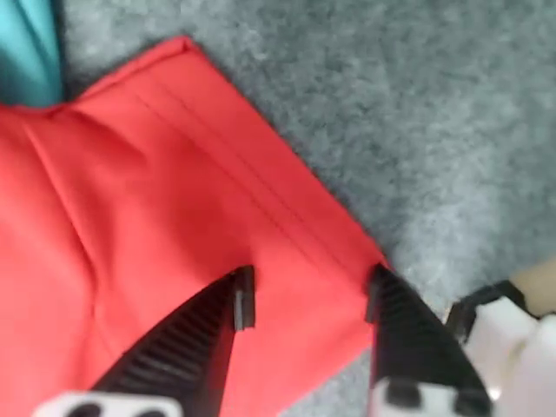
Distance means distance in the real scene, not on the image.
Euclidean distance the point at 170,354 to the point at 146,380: 0.9 centimetres
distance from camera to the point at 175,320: 10.3 centimetres
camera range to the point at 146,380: 8.3 centimetres
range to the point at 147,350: 9.1 centimetres
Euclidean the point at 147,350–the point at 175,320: 1.3 centimetres
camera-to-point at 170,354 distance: 9.1 centimetres
